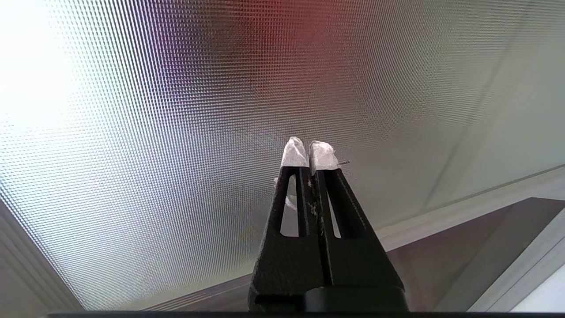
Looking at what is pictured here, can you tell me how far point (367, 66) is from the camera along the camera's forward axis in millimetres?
317
